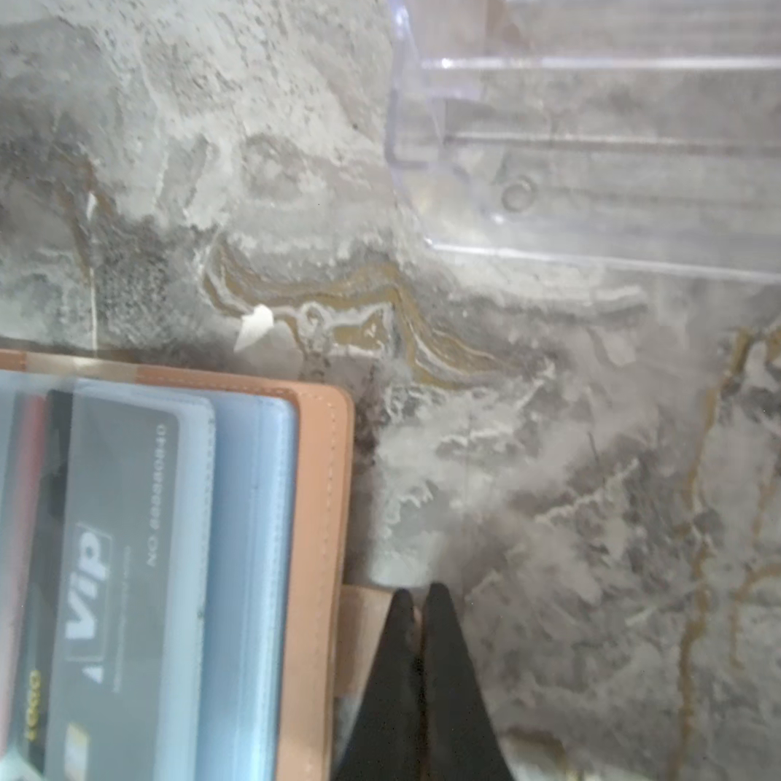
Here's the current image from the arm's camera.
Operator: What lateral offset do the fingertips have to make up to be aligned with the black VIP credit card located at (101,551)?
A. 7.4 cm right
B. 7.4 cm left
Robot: B
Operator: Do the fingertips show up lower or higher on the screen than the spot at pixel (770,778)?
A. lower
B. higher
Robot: B
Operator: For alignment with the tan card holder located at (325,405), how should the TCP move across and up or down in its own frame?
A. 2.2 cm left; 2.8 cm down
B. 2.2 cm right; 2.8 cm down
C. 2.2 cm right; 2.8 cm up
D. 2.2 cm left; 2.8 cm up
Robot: D
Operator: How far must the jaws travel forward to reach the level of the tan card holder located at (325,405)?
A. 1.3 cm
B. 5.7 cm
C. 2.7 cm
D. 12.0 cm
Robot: C
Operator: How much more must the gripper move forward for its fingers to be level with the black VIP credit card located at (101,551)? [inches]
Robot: 0.6 in
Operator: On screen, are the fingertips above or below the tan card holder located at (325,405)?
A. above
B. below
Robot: B
